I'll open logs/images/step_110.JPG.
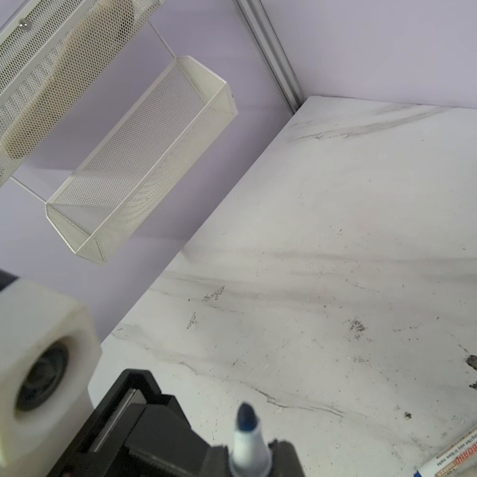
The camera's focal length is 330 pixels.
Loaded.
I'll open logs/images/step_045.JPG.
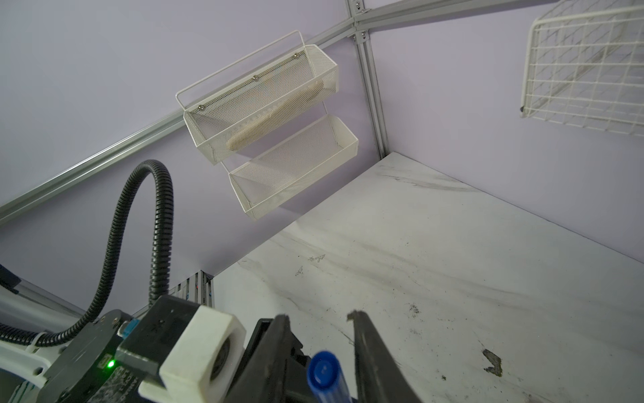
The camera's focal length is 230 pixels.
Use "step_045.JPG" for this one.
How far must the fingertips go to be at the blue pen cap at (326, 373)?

I estimate 1.7 centimetres.

